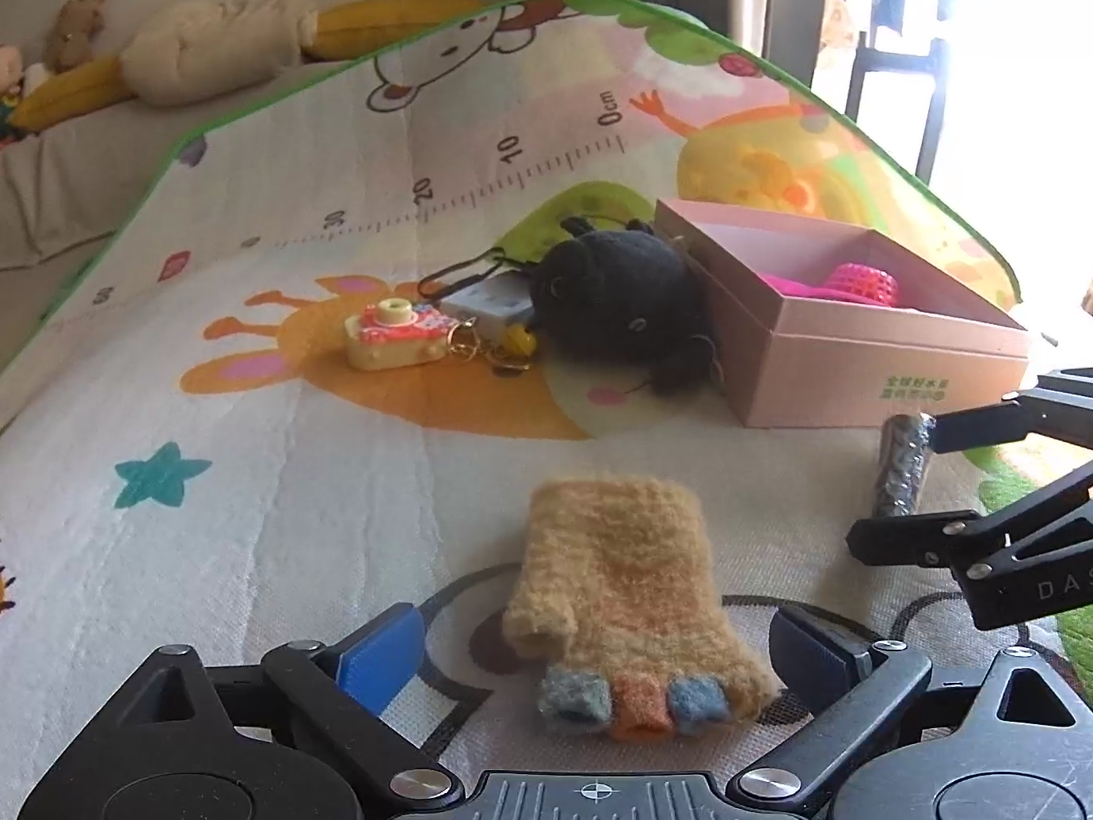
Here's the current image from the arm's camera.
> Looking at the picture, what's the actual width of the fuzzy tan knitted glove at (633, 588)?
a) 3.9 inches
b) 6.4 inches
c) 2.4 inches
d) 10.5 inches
c
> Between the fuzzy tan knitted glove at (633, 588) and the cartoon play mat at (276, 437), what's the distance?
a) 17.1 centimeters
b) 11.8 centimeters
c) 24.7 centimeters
a
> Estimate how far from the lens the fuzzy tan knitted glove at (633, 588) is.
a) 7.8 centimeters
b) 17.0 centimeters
b
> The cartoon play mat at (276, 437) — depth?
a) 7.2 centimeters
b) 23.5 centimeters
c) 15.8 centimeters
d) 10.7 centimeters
b
